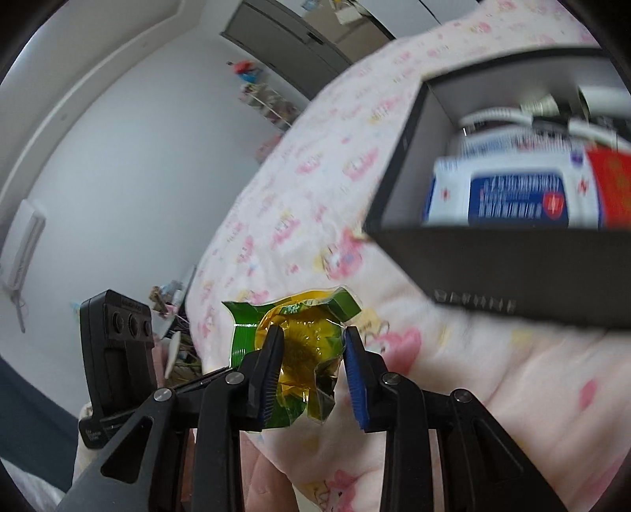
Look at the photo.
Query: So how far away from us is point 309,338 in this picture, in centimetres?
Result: Its depth is about 12 cm.
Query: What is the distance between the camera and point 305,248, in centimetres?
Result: About 40 cm from the camera.
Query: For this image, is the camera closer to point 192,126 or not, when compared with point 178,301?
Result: No.
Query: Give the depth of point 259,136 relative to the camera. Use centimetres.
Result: Depth: 232 cm.
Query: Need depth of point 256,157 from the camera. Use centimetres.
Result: About 232 cm.
